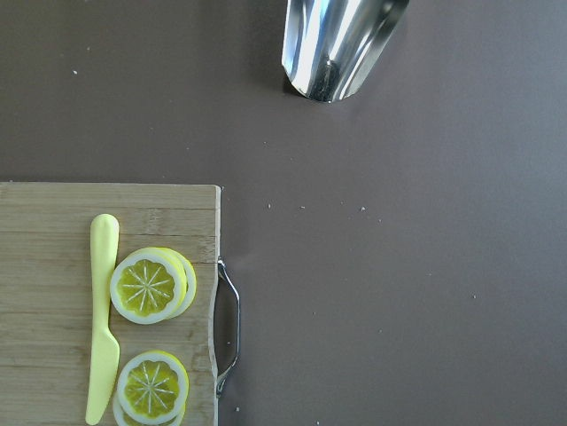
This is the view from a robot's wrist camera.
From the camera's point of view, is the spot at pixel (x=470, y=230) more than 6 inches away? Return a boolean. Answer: true
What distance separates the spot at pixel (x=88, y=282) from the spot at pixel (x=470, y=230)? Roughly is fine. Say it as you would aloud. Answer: thirteen inches
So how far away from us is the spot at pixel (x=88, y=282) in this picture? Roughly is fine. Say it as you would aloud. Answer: thirteen inches
